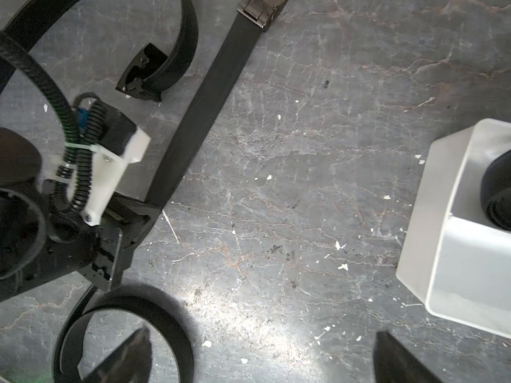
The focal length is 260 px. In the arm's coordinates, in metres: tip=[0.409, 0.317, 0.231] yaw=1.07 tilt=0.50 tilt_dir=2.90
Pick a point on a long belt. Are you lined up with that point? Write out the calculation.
Long belt: at (214, 86)
Spot straight below the gripper: (296, 244)
Offset right in the picture ≈ -0.100 m
Offset up in the picture ≈ 0.179 m
Picture right, in the arm's axes = (cos(yaw), sin(yaw)) = (cos(1.07), sin(1.07)) = (0.480, 0.877)
Picture up, in the arm's axes = (-sin(yaw), cos(yaw)) = (-0.877, 0.480)
Move = offset right · picture right + offset up · picture up = -0.100 · (0.480, 0.877) + 0.179 · (-0.877, 0.480) = (-0.205, -0.002) m
Goal = tip + move = (0.409, 0.317) + (-0.205, -0.002) = (0.204, 0.315) m
Distance to move = √((-0.205)² + (-0.002)²) = 0.205 m
Lined up (within 0.02 m)? 0.205 ≥ 0.02, so no
